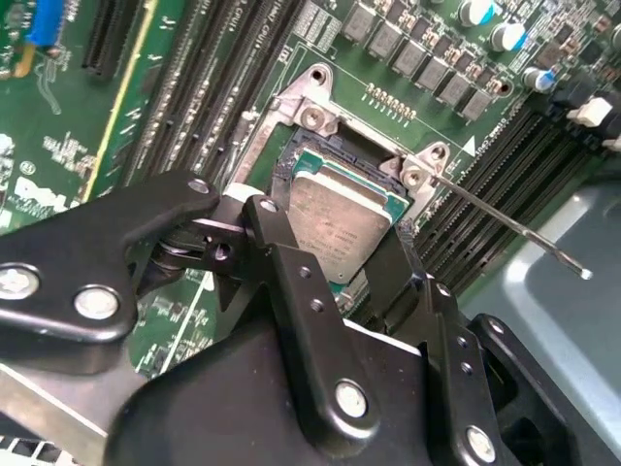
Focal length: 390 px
Query: Straight-line distance, pixel (x=297, y=338) to pixel (x=72, y=182)? I need it in millimetres. Answer in JSON.
Result: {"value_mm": 132}
Query: Give a pixel on the cpu, and its distance along the optical axis in millimetres. Answer in JSON.
Result: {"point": [335, 226], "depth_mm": 151}
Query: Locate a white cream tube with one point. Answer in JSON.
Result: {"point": null}
Query: Let me know the depth of pixel (x=402, y=106). I need it in millimetres. Answer in JSON.
Result: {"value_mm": 143}
